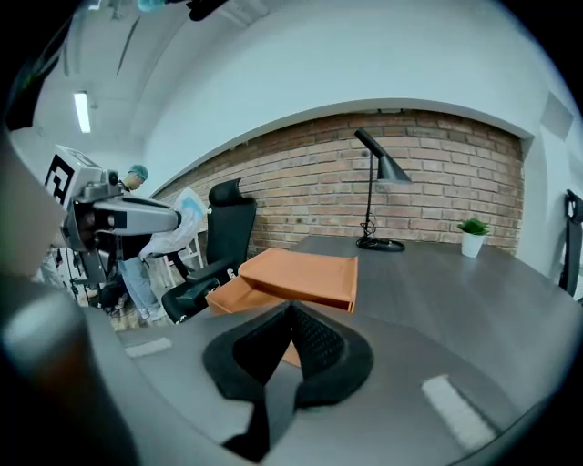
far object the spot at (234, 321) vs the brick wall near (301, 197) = the brick wall near (301, 197)
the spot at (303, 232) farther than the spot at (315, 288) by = 65.1 cm
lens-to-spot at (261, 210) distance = 99.1 cm
